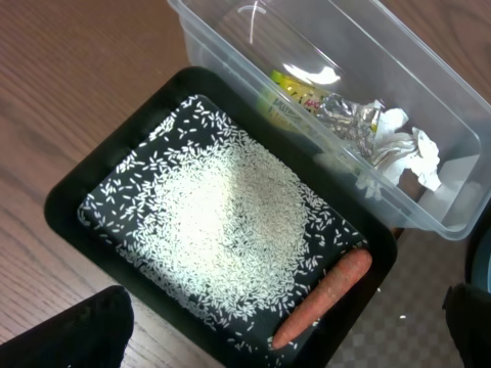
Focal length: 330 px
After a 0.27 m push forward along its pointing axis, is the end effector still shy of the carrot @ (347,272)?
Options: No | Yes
No
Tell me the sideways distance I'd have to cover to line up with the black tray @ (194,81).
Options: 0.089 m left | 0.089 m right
0.089 m left
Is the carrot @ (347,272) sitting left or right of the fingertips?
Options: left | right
right
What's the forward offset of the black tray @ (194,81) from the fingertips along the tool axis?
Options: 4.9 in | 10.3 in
10.3 in
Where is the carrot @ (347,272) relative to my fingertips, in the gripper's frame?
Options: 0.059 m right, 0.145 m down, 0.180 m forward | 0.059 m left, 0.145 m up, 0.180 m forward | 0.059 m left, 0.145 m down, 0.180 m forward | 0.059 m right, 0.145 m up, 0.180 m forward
0.059 m right, 0.145 m down, 0.180 m forward
